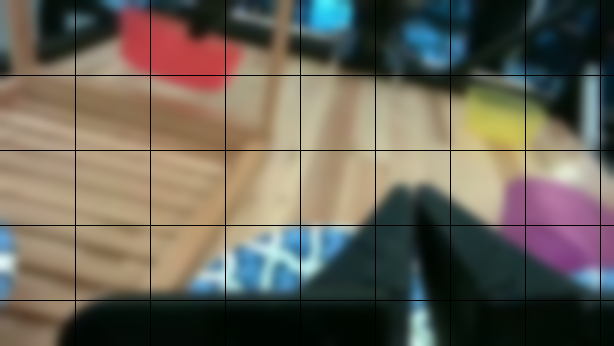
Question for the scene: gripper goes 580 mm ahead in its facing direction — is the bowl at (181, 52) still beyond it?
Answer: No.
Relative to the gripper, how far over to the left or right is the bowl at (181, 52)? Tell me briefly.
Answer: Close to 202 mm to the left.
